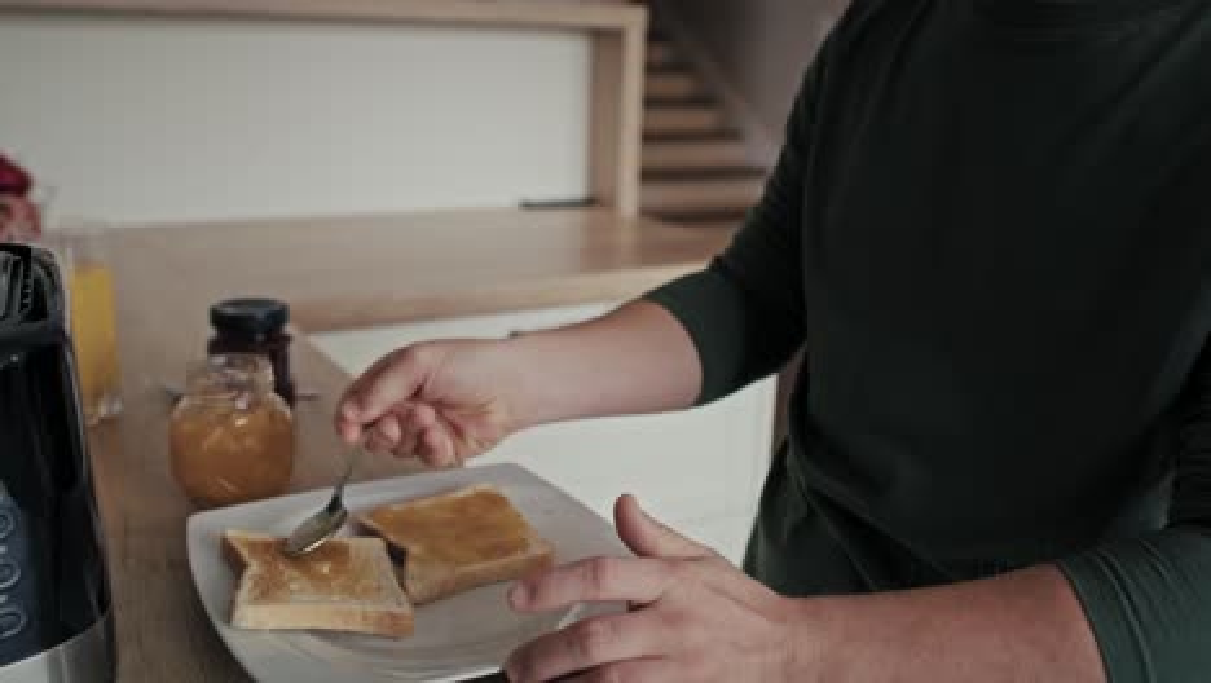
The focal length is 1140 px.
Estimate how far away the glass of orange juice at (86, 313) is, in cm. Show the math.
Opposite edges: (68, 227), (116, 413)
Actual size ≈ 17.6 cm
Size in the image = √((116 − 68)² + (413 − 227)²) = 192 px
Depth = focal length × actual size ÷ size in the image = 1140 × 17.6 ÷ 192 = 104.5 cm
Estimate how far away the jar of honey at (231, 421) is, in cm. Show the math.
Opposite edges: (233, 353), (233, 503)
Actual size ≈ 11.4 cm
Size in the image = 503 − 353 = 150 px
Depth = focal length × actual size ÷ size in the image = 1140 × 11.4 ÷ 150 = 86.6 cm
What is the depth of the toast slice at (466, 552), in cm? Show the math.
Opposite edges: (357, 519), (552, 560)
Actual size ≈ 13.2 cm
Size in the image = √((552 − 357)² + (560 − 519)²) = 199 px
Depth = focal length × actual size ÷ size in the image = 1140 × 13.2 ÷ 199 = 75.6 cm
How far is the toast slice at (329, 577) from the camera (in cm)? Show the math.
Opposite edges: (233, 598), (413, 608)
Actual size ≈ 10.5 cm
Size in the image = √((413 − 233)² + (608 − 598)²) = 180 px
Depth = focal length × actual size ÷ size in the image = 1140 × 10.5 ÷ 180 = 66.5 cm
